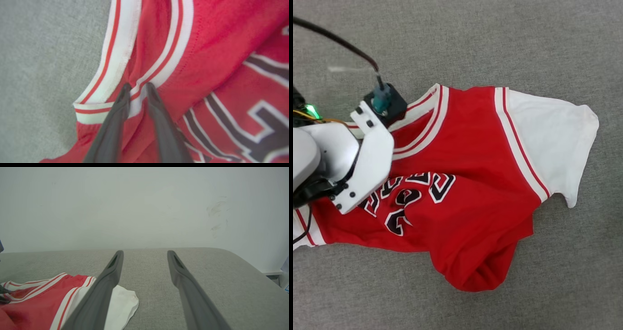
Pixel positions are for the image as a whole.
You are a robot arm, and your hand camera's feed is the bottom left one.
### distance from camera to the white sleeve seen at (122,302)?
a. 198 mm
b. 805 mm
c. 316 mm
d. 505 mm
a

### What depth does the camera see the pale wall seen at (144,207) at?
a. 265 mm
b. 1914 mm
c. 990 mm
d. 512 mm
d

### The pale wall seen at (144,207) and the white sleeve seen at (122,302): distance?
a. 296 mm
b. 427 mm
b

